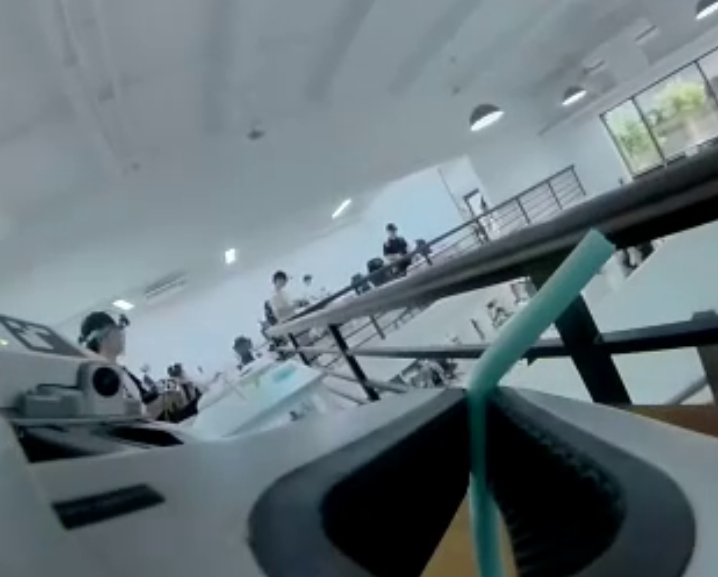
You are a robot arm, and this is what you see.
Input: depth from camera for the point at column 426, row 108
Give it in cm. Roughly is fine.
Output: 491 centimeters
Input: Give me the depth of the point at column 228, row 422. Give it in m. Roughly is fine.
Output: 1.89 meters
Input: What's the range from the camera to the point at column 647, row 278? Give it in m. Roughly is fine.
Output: 1.60 meters
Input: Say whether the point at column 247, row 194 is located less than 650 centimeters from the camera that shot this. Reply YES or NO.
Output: YES
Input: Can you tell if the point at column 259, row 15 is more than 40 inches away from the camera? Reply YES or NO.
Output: YES
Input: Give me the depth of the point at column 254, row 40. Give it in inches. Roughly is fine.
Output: 120 inches
